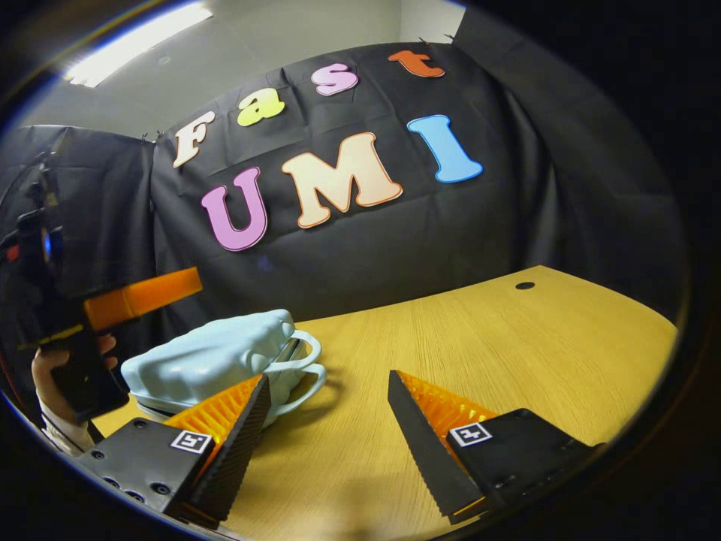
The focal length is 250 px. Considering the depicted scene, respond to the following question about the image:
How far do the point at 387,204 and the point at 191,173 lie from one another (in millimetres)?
954

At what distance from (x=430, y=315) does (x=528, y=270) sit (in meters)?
0.444

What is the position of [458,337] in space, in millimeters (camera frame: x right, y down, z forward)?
(183, 136, 400)

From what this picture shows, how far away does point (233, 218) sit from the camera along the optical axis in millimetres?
849

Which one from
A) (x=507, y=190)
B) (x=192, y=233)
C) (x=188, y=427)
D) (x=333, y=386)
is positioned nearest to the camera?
(x=188, y=427)

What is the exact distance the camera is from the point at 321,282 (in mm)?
805

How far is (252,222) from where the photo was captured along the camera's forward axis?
834 millimetres

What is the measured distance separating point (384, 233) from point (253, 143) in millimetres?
727

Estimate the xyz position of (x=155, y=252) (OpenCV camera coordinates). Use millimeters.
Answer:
(-1010, -112, 878)

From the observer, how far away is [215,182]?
85.8 centimetres

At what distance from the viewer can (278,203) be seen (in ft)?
2.682

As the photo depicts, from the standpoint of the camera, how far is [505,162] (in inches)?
26.86

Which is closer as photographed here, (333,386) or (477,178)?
(333,386)

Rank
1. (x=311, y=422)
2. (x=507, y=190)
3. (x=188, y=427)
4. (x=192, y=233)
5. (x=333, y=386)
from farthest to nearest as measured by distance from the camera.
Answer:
(x=192, y=233) → (x=507, y=190) → (x=333, y=386) → (x=311, y=422) → (x=188, y=427)

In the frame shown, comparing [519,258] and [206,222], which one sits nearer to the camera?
[519,258]

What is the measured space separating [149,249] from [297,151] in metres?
0.886

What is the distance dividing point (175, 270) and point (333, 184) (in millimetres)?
841

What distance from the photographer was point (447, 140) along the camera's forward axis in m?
0.715

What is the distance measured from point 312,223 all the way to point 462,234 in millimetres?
503

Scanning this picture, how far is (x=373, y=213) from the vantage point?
769 millimetres

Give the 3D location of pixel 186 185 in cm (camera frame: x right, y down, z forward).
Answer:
(-82.6, -48.8, 87.8)

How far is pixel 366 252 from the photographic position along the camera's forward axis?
779mm

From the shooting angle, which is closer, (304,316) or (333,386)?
(333,386)
